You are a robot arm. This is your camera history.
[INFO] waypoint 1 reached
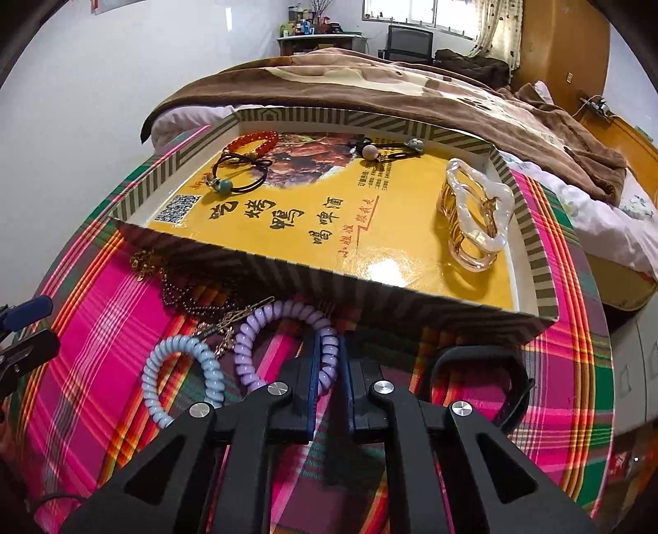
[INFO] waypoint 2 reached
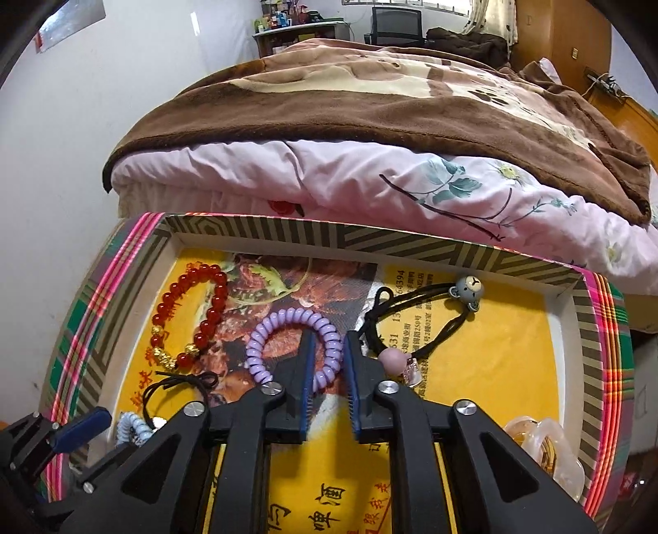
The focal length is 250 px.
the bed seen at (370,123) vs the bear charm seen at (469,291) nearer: bear charm
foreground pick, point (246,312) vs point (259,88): point (246,312)
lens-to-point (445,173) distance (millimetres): 297
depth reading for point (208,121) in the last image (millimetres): 411
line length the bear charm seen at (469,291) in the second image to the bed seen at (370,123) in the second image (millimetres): 348
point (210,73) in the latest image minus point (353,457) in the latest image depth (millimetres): 1059
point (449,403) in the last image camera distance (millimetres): 113
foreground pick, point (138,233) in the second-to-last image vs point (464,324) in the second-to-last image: point (464,324) in the second-to-last image
